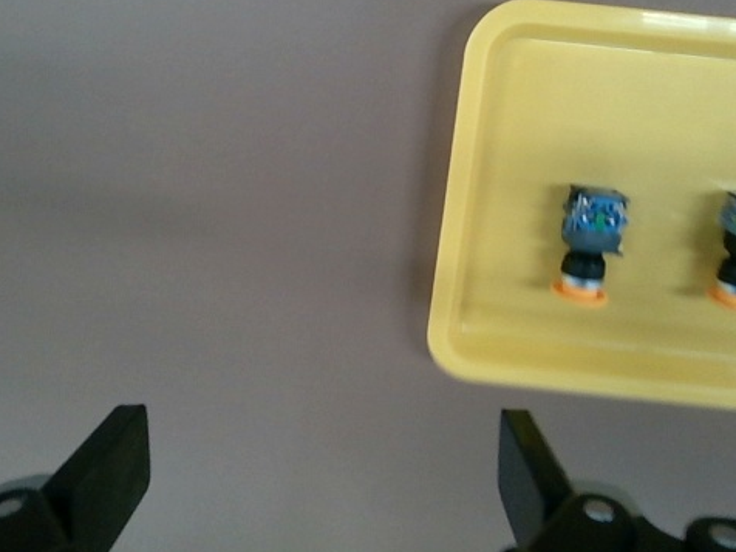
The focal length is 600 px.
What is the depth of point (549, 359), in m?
0.440
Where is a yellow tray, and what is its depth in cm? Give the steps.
Position in the image: (665, 109)
Opposite edges: (641, 396), (679, 15)
Span in pixels = √((679 − 641)² + (396 − 15)²) = 383 px
Actual span ≈ 26.5 cm
Distance from the camera = focal length × actual span / span in pixels = 600 × 26.5 / 383 = 41.5 cm
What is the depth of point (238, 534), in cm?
52.9
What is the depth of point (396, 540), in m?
0.520
